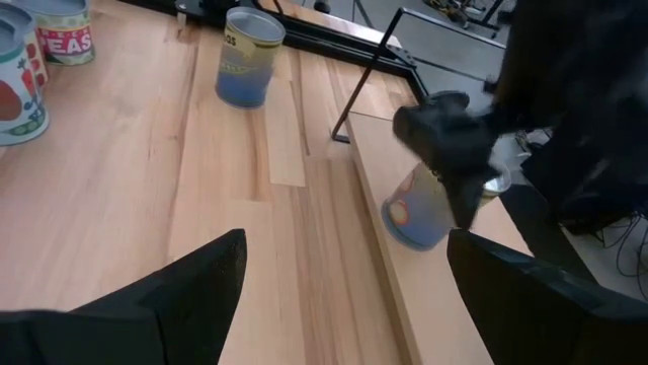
Determine the axial distance between the fingertips and the blue-labelled can at (255,33). Answer in centimetres. Number only.
30.7

What's the horizontal offset of the blue-labelled can at (255,33) from the tool tip in this view, in centimetres? Number only. Positive means right.
-8.5

